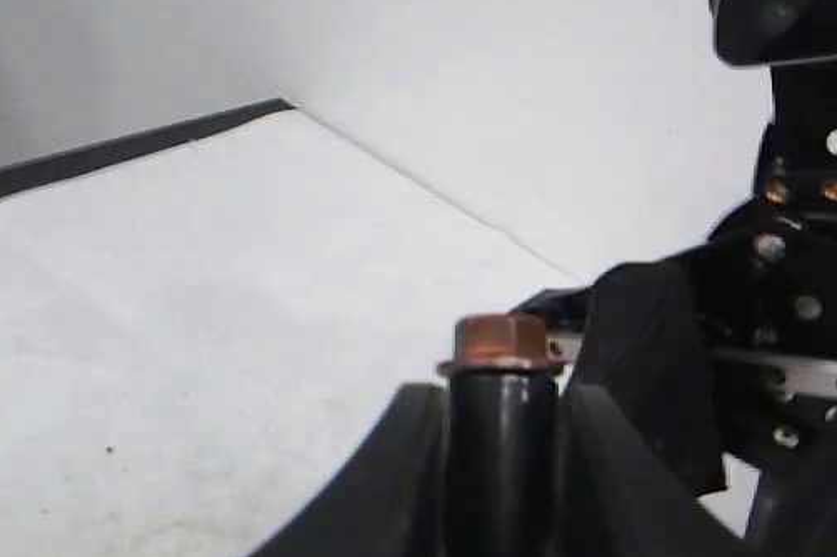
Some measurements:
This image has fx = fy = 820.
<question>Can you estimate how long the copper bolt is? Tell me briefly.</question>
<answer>My estimate is 1.4cm.</answer>
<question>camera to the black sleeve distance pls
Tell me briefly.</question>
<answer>10.9cm, roughly.</answer>
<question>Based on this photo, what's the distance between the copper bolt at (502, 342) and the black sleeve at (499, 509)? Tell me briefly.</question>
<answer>It's about 2.2cm.</answer>
